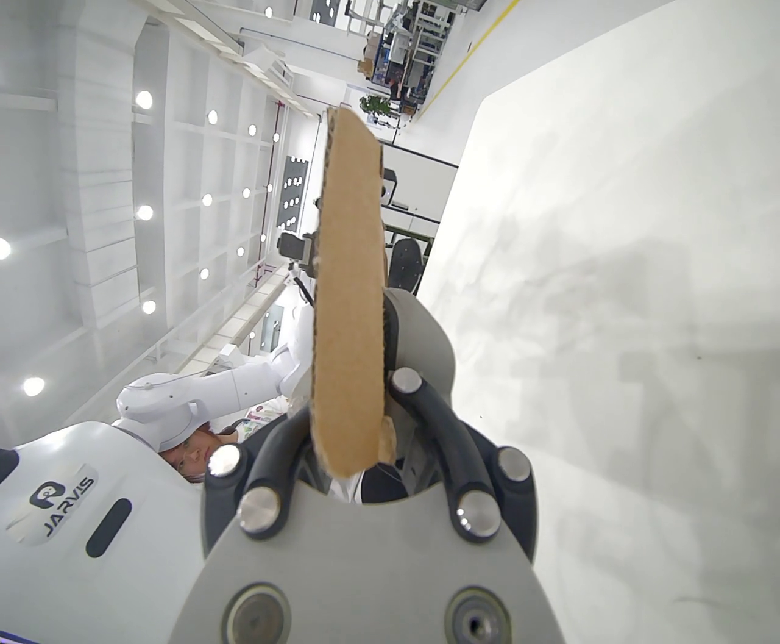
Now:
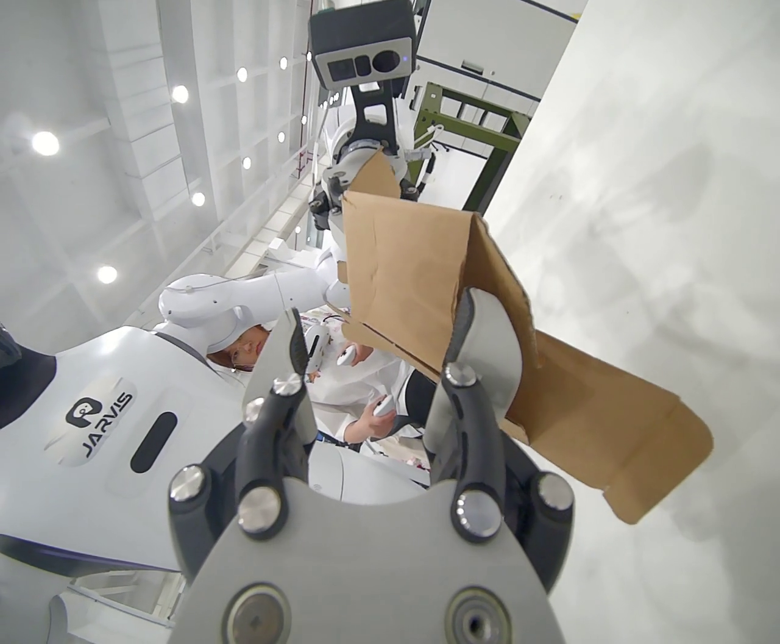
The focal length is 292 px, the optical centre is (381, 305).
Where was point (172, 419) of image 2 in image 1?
[127, 506]
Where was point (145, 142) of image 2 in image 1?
[102, 253]
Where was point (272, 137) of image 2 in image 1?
[231, 251]
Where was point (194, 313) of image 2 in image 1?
[150, 408]
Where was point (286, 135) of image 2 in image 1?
[245, 250]
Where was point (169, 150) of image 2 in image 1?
[125, 261]
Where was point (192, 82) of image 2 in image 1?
[158, 203]
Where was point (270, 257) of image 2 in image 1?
[220, 364]
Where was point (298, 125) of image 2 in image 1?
[257, 242]
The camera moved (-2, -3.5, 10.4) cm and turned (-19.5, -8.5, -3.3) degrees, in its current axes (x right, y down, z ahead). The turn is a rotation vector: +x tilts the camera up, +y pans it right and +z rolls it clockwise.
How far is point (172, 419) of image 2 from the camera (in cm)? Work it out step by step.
In image 1: (127, 506)
Lens distortion: too large to triangulate
Estimated depth ≈ 34.0 cm
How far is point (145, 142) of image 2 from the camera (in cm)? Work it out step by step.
In image 1: (102, 253)
Lens distortion: too large to triangulate
Estimated depth ≈ 364.2 cm
